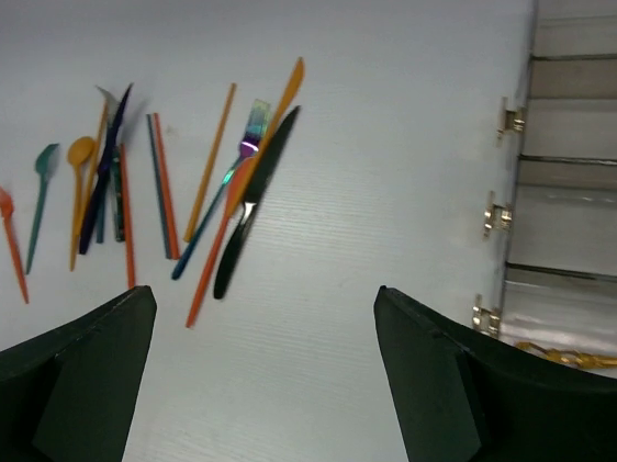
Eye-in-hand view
Question: How far must the end effector move forward until its tips are level with the containers at <573, 171>? Tell me briefly.
Answer: 0.166 m in the pointing direction.

Question: Looking at the gripper, is the containers at <573, 171> off to its left or its right? Tell me briefly.
Answer: Should be right.

